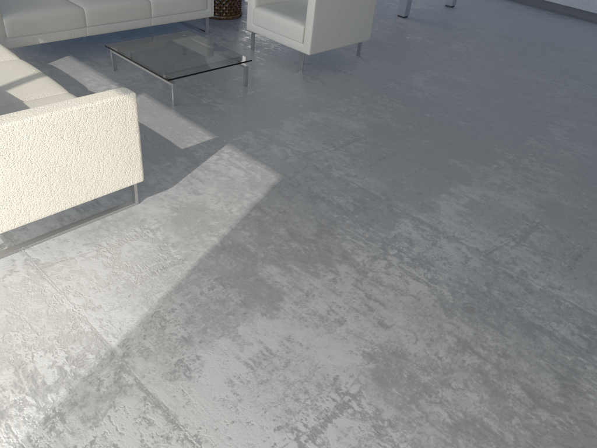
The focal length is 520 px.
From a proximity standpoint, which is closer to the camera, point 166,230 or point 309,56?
point 166,230

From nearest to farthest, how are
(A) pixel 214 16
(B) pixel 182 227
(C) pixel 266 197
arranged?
(B) pixel 182 227 → (C) pixel 266 197 → (A) pixel 214 16

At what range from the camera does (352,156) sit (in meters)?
3.14

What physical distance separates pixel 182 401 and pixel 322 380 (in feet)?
1.57

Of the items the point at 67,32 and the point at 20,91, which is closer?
the point at 20,91

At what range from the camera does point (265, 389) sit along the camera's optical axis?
175cm

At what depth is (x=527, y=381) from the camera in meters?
1.89

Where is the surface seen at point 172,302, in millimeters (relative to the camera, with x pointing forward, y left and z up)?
(2031, 494, -308)

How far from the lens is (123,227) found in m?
2.38

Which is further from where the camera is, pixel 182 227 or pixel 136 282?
pixel 182 227

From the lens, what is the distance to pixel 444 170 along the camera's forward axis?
10.2 ft

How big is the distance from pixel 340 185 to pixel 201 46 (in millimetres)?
1802

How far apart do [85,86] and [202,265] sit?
6.78 feet

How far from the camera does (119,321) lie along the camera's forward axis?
193 cm

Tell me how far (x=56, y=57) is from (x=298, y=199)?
2502 millimetres

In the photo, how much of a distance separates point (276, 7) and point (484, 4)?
13.0 ft

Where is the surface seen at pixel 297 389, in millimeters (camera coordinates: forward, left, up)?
(1766, 3, -565)

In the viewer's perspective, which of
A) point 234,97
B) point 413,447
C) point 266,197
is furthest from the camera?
point 234,97

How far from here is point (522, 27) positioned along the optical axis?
6.14 m

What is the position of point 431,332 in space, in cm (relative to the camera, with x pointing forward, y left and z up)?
(204, -53, -43)

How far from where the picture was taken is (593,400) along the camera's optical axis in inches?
73.0

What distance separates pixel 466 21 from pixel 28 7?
467 centimetres

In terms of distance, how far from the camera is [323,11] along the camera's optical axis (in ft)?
13.0
